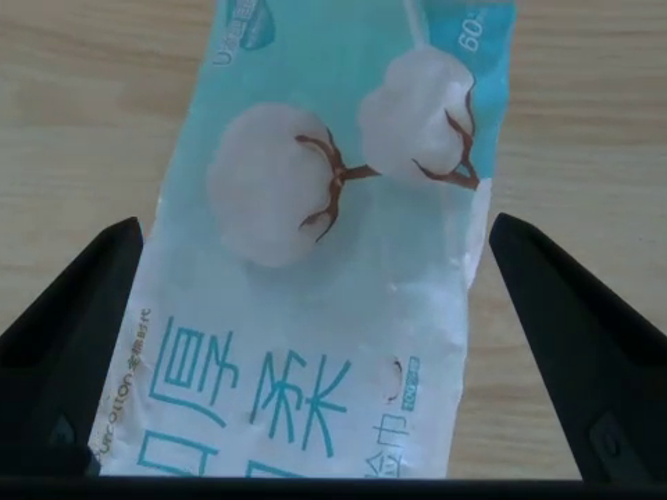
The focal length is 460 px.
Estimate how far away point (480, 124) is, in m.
0.157
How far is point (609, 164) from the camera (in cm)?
21.7
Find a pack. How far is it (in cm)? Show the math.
Location: (316, 306)
Edges: (156, 213), (477, 264)
Size in pixels = √((477 − 156)² + (264 − 213)²) = 325 px
Real size ≈ 10.9 cm
Depth = focal length × real size / size in pixels = 460 × 10.9 / 325 = 15.4 cm
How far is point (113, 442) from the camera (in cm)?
14.2
